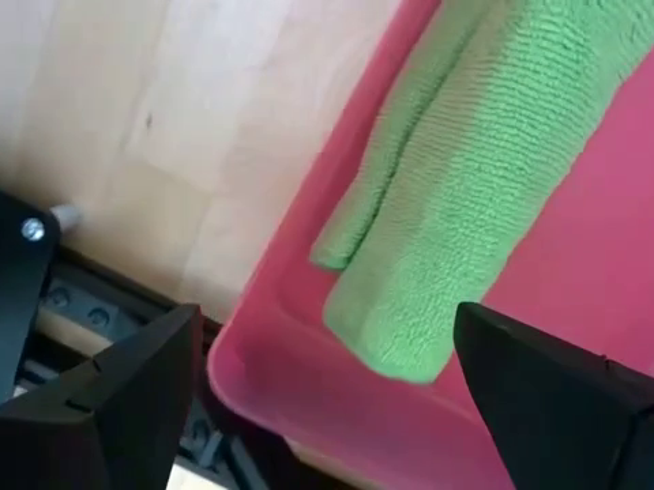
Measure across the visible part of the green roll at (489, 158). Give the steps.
Actual span: about 5.8 cm
Opposite edges: (391, 93), (547, 197)
Span in pixels = sqrt((547 - 391)^2 + (197 - 93)^2) = 187 px
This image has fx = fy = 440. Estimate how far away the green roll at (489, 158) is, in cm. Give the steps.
Distance = focal length * actual span / span in pixels = 440 * 5.8 / 187 = 13.6 cm
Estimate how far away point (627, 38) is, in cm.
12.2
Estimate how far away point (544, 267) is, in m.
0.188
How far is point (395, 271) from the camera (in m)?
0.138
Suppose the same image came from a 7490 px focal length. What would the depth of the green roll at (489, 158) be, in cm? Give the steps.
Distance = focal length * actual span / span in pixels = 7490 * 5.8 / 187 = 232.3 cm
